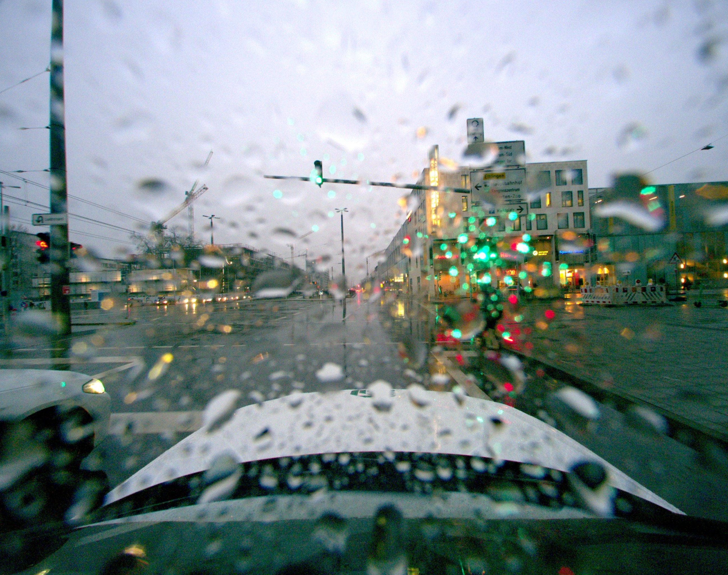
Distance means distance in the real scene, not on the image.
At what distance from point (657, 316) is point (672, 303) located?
881 millimetres

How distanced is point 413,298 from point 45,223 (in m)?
51.0

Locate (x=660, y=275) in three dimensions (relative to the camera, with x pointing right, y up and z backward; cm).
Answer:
(1487, 54, -1390)

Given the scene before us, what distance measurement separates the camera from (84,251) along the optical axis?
10.2 metres

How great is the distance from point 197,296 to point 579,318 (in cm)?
7633

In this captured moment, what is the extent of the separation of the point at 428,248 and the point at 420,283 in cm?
839

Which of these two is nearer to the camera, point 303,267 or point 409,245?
point 303,267

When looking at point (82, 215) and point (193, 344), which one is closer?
point (193, 344)

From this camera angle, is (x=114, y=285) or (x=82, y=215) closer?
(x=82, y=215)

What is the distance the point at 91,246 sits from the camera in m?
10.3

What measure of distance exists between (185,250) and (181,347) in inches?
3446

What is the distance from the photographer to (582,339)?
688cm

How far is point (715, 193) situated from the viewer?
4635 cm

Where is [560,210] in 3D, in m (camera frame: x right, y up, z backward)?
(6.62, 2.57, -9.41)

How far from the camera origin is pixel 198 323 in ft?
40.1

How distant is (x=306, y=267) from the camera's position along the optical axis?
38656mm

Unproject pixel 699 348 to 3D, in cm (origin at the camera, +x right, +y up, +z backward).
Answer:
(657, -122, -541)

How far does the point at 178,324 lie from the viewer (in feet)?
39.8

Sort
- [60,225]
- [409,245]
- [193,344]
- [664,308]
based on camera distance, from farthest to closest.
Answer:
1. [409,245]
2. [664,308]
3. [60,225]
4. [193,344]

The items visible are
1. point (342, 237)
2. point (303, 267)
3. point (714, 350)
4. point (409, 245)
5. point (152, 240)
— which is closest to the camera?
point (714, 350)

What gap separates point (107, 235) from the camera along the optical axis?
10.4 metres

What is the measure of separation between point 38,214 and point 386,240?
4929cm

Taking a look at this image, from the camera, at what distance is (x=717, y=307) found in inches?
446
